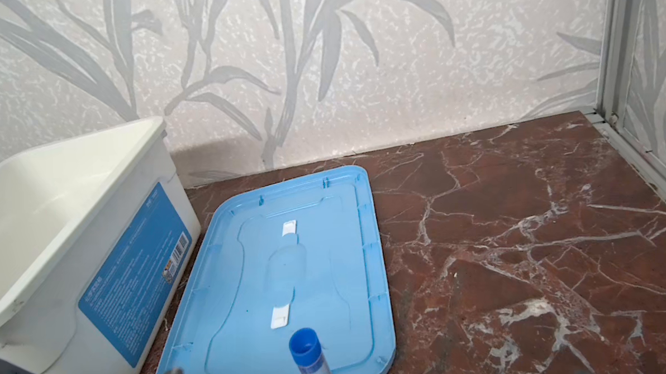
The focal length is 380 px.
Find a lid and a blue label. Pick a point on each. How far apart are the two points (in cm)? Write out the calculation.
Lid: at (288, 268), depth ~ 47.2 cm
Blue label: at (123, 298), depth ~ 39.5 cm
Gap in the image plane ~ 15.5 cm
Depth gap = 47.2 - 39.5 = 7.7 cm
Straight-line distance = sqrt(gap in the image plane**2 + depth gap**2) = sqrt(15.5**2 + 7.7**2) = 17.3 cm
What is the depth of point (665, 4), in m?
0.490
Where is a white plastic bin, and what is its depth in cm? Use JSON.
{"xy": [42, 256], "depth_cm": 30.5}
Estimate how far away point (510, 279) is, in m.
0.395
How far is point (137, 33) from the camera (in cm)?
60.6
